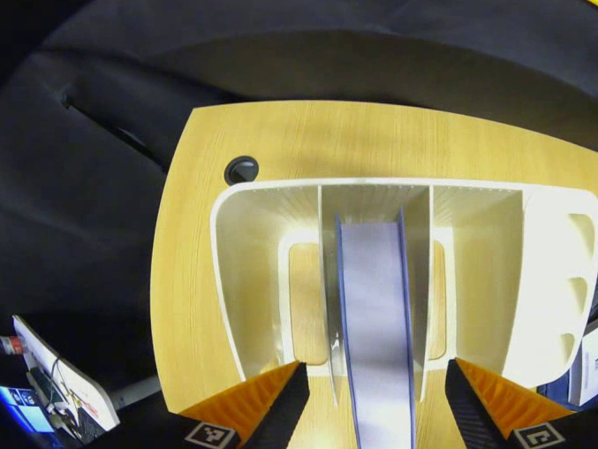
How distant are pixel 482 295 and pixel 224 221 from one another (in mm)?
256

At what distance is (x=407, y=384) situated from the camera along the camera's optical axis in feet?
0.345

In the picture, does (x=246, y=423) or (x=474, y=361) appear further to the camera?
(x=474, y=361)

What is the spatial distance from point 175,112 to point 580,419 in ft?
2.140

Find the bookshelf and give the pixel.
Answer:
(556, 285)

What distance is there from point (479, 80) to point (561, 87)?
0.117 m

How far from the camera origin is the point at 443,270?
1.037ft

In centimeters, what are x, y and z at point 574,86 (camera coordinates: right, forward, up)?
(31.7, 18.0, 22.5)

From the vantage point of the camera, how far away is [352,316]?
0.118 m

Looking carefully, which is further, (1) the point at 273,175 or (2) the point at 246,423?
(1) the point at 273,175

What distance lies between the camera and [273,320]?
1.039ft

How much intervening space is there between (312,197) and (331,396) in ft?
0.971

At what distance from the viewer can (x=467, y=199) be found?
19.4 centimetres

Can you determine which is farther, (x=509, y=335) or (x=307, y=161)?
(x=307, y=161)

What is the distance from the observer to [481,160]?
0.342 meters

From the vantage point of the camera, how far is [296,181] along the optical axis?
0.188 meters

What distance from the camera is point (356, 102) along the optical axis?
15.48 inches

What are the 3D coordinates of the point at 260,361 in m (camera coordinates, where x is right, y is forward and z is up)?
(-0.047, 0.245, -0.149)
